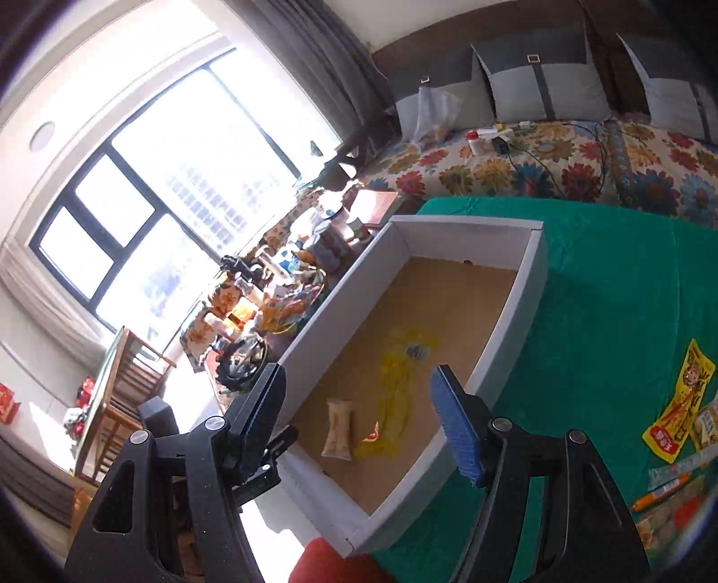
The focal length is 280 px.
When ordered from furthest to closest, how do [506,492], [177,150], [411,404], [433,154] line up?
[177,150], [433,154], [411,404], [506,492]

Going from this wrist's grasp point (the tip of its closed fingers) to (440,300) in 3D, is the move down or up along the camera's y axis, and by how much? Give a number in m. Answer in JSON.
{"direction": "up", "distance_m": 0.033}

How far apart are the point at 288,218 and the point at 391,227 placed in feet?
2.782

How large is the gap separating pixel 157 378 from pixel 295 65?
3.233m

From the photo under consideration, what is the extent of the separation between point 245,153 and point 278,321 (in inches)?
99.11

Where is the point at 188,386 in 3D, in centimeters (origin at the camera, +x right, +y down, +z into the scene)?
(-161.9, 85.2, 224.2)

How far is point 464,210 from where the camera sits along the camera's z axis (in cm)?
59.3

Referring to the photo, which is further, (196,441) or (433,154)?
(433,154)

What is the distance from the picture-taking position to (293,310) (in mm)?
710

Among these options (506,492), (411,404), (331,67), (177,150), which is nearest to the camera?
(506,492)

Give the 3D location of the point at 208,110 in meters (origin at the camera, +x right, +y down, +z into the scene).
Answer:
(-1.482, -1.903, 2.023)

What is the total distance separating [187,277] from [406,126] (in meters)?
2.478

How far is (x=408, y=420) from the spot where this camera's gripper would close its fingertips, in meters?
0.280

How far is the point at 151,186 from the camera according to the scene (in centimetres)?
196.6

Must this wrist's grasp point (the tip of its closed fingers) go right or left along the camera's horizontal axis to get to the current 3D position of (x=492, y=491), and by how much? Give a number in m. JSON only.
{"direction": "right", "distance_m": 0.033}

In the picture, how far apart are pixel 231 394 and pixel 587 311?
2.608 feet

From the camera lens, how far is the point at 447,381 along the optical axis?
0.335ft

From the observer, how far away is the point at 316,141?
5.485ft

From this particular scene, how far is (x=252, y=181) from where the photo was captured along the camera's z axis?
259.1cm

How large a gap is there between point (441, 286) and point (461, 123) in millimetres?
1024

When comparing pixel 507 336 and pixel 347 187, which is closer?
pixel 507 336

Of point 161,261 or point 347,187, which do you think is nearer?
point 347,187

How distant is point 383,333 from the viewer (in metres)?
0.495

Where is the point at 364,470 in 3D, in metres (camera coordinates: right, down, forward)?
(0.014, 0.247, 0.342)

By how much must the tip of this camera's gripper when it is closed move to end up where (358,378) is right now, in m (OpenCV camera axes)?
(0.005, 0.100, 0.328)

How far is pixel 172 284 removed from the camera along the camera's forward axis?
243.1cm

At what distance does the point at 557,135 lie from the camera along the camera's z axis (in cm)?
67.4
